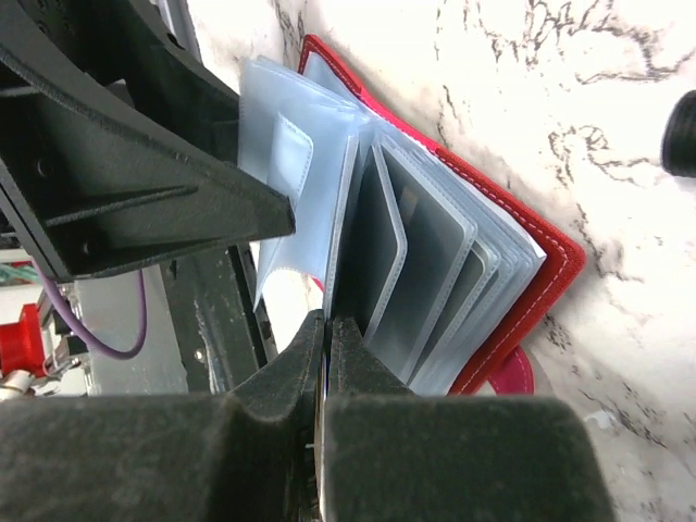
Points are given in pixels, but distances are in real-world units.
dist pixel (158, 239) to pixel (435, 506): 15.2 cm
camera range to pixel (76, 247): 14.9 cm
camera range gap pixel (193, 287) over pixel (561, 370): 20.5 cm
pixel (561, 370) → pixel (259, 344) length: 20.3 cm
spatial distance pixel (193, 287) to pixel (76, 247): 19.8 cm
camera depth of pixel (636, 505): 12.7 cm
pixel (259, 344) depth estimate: 29.2 cm
